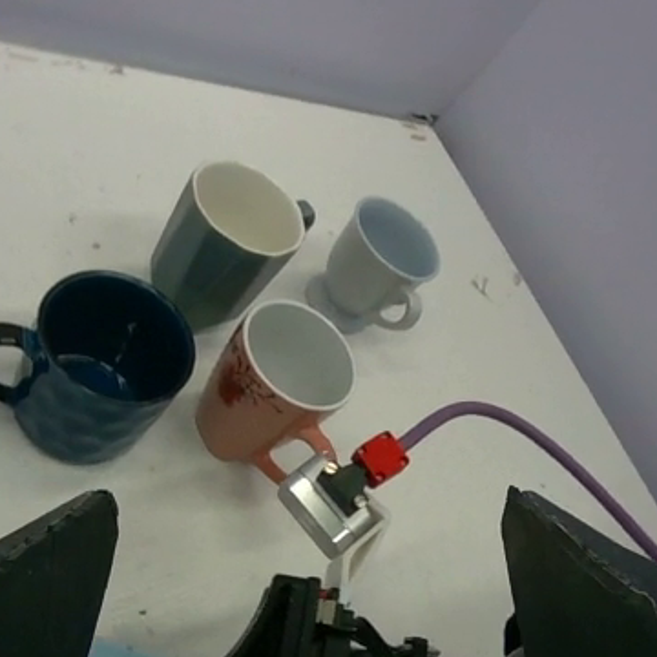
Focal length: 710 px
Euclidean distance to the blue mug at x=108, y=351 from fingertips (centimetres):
35
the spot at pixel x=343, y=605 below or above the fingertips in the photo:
below
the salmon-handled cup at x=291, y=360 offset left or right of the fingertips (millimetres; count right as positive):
-24
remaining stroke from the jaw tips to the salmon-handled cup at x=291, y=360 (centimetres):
27
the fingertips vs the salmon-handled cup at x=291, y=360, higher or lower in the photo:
lower
